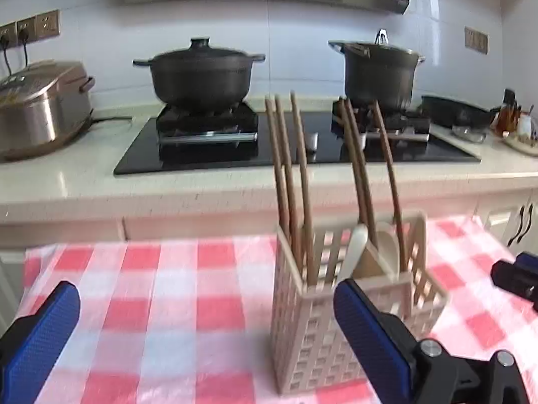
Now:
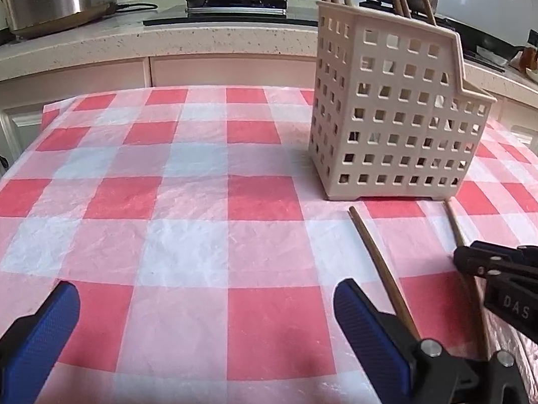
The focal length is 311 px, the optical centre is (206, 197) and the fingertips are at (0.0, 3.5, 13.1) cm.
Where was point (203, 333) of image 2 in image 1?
out of view
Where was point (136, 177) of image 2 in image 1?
[117, 374]
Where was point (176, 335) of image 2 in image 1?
out of view
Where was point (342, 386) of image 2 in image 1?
out of view
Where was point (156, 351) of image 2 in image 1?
out of view
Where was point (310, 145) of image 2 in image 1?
[271, 332]
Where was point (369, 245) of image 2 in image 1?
out of view
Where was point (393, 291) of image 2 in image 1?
out of view
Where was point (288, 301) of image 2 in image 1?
out of view
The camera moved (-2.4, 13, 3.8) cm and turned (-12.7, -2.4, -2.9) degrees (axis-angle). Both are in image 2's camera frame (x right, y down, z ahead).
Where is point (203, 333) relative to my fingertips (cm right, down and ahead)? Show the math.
Match in image 1: out of view, so can't triangulate
Depth ~ 15.4 cm
Right of the camera ~ -0.2 cm
Down from the camera ~ 7.2 cm
Offset = (right, down, depth) - fingertips = (-0.2, 7.2, 15.4) - (0.0, 3.5, 13.1) = (-0.2, 3.7, 2.3) cm
Between the fingers? no
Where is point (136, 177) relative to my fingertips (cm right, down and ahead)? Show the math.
Match in image 1: (117, 374)
Lens distortion: too large to triangulate
Depth ~ 27.1 cm
Right of the camera = (x - centre x) * depth / focal length = (136 - 206) * 27.1 / 311 = -6.1 cm
Down from the camera = (y - centre y) * depth / focal length = (177 - 197) * 27.1 / 311 = -1.7 cm
Offset = (right, down, depth) - fingertips = (-6.1, -1.7, 27.1) - (0.0, 3.5, 13.1) = (-6.1, -5.2, 14.0) cm
Between the fingers? no
